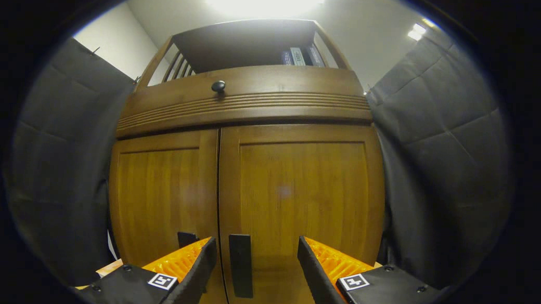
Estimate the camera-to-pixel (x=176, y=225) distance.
About 22.7cm.
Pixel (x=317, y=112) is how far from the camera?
About 27.5cm.
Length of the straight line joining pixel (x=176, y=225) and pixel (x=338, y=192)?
About 27.8cm.
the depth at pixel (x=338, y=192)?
About 23.4cm.
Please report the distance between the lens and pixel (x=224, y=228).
About 22.5cm.
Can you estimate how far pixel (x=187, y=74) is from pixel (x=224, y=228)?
About 77.1cm.
